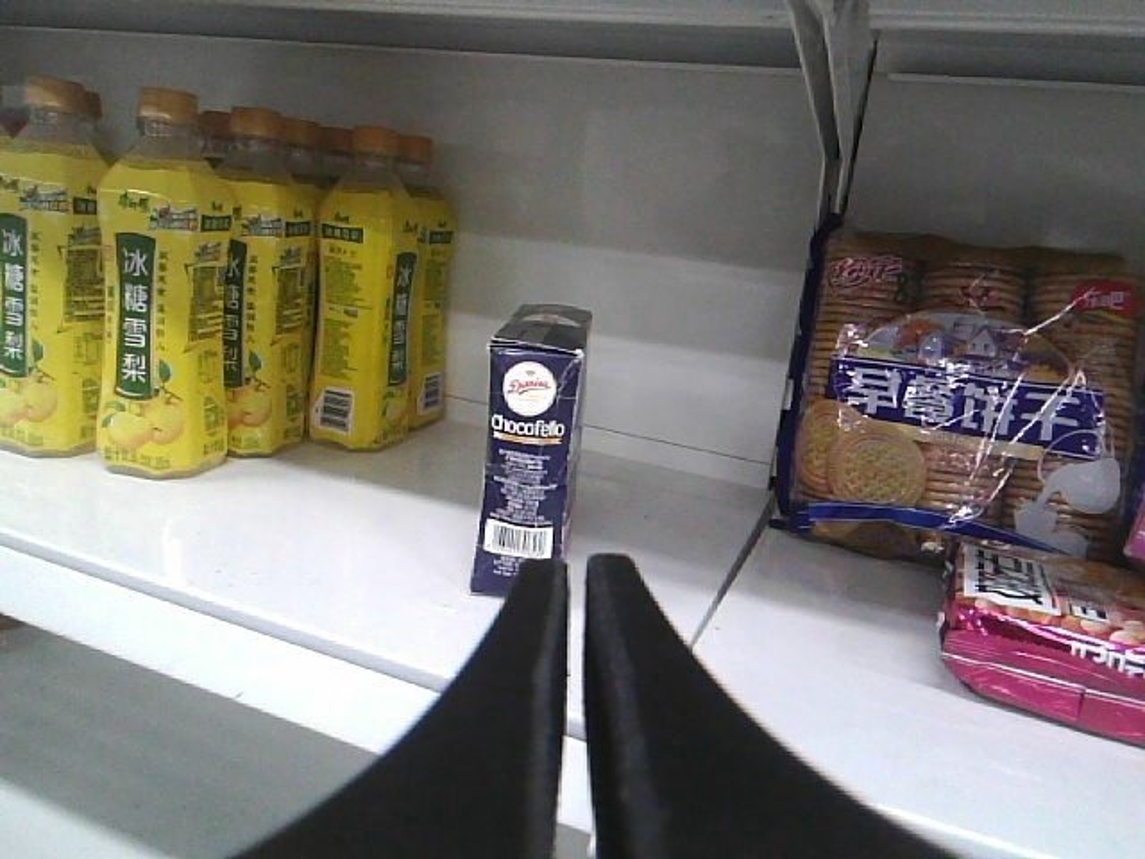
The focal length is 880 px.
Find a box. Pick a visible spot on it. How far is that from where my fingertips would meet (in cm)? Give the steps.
Where the fingertips would meet: pixel (573, 622), depth: about 12.0 cm
Box: pixel (539, 349), depth: about 38.3 cm
Forward = object depth - fingertip depth = 38.3 - 12.0 = 26.3 cm
Right of the fingertips: about -1.4 cm
Down from the fingertips: about -5.3 cm
Total distance = sqrt(forward^2 + right^2 + down^2) = sqrt(26.3^2 + (-1.4)^2 + (-5.3)^2) = 26.9 cm
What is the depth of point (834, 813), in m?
0.063
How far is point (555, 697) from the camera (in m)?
0.085
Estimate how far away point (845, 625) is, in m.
0.415
